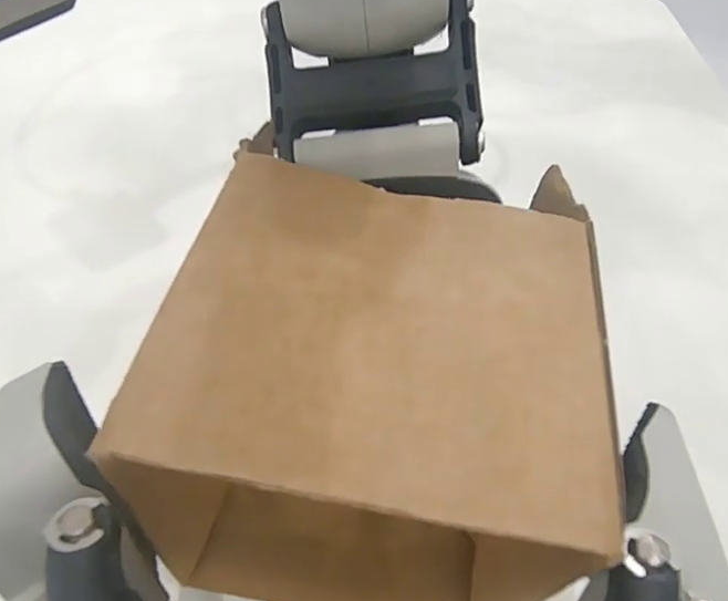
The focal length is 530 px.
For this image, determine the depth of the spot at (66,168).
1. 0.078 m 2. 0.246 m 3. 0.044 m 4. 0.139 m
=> 2.
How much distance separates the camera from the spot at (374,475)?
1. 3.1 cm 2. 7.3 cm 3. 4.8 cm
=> 2.
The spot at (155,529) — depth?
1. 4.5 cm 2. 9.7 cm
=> 2.
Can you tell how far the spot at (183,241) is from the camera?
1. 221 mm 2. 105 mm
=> 1.
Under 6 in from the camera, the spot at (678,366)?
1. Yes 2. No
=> 2.
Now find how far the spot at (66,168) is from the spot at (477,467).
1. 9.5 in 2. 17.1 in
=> 1.
